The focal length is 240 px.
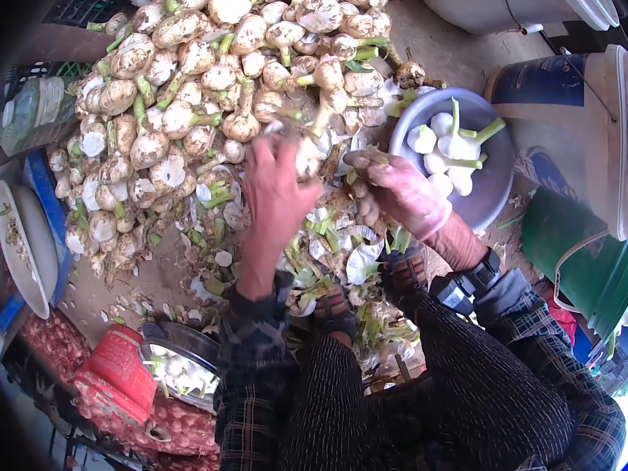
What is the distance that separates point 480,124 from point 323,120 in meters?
0.263

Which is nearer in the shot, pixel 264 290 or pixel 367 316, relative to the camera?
pixel 264 290

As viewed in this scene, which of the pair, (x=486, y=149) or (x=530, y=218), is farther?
(x=530, y=218)

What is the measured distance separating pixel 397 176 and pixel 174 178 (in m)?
0.282

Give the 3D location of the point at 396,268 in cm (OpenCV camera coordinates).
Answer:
(14.4, 5.8, 40.3)

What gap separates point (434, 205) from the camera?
22.1cm

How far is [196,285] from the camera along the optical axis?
1.394ft

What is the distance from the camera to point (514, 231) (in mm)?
444

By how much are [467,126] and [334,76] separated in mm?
229

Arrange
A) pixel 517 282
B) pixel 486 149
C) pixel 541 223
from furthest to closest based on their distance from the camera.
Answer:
pixel 541 223, pixel 486 149, pixel 517 282

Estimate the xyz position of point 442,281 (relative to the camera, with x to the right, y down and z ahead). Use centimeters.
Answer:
(14.9, 5.4, 24.9)

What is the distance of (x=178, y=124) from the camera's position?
0.228 m

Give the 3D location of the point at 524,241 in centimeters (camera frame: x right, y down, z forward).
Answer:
(53.9, 1.5, 44.3)

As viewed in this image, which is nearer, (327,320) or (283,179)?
(283,179)

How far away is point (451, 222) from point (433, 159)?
164 millimetres

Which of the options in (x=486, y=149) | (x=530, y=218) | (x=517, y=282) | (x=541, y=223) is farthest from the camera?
(x=530, y=218)

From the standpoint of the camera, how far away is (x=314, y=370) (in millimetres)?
242

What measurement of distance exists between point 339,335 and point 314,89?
0.402 metres

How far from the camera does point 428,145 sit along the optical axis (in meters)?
0.329

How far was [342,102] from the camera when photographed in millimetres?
296

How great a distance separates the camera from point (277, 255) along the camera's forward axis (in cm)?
26.9

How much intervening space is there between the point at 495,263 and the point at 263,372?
31.4 centimetres

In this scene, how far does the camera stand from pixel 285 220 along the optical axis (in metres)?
0.253
